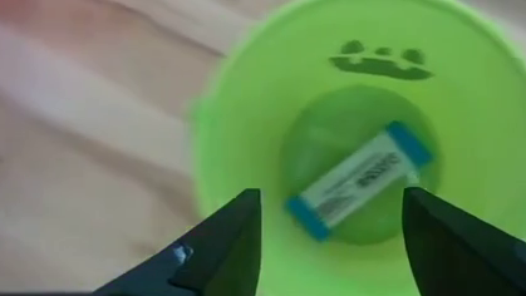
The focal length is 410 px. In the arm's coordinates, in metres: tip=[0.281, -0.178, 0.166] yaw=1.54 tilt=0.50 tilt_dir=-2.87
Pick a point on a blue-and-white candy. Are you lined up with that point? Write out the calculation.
Blue-and-white candy: pixel (358, 179)
Spot straight below the gripper: (361, 199)
Gap right in the image: about -0.002 m
Gap up in the image: about 0.012 m
Image right, in the arm's axes = (cos(yaw), sin(yaw)) = (cos(1.54), sin(1.54)) = (0.031, 1.000)
Image up, in the arm's axes = (-sin(yaw), cos(yaw)) = (-1.000, 0.031)
Move = gap right * image right + gap up * image up = -0.002 * (0.031, 1.000) + 0.012 * (-1.000, 0.031) = (-0.012, -0.002) m
New position = tip + move = (0.281, -0.178) + (-0.012, -0.002) = (0.269, -0.180) m
Length of the move = sqrt((-0.012)^2 + (-0.002)^2) = 0.012 m
Lined up (within 0.02 m)? 0.012 < 0.02, so yes
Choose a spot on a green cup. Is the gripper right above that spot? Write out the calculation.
Green cup: pixel (482, 131)
Spot straight below the gripper: (361, 199)
Gap right in the image: about 0.061 m
Gap up in the image: about 0.035 m
Image right, in the arm's axes = (cos(yaw), sin(yaw)) = (cos(1.54), sin(1.54)) = (0.031, 1.000)
Image up, in the arm's axes = (-sin(yaw), cos(yaw)) = (-1.000, 0.031)
Move = gap right * image right + gap up * image up = 0.061 * (0.031, 1.000) + 0.035 * (-1.000, 0.031) = (-0.033, 0.062) m
New position = tip + move = (0.281, -0.178) + (-0.033, 0.062) = (0.248, -0.116) m
Length of the move = sqrt((-0.033)^2 + 0.062^2) = 0.070 m
Lined up (within 0.02 m)? 0.070 >= 0.02, so no
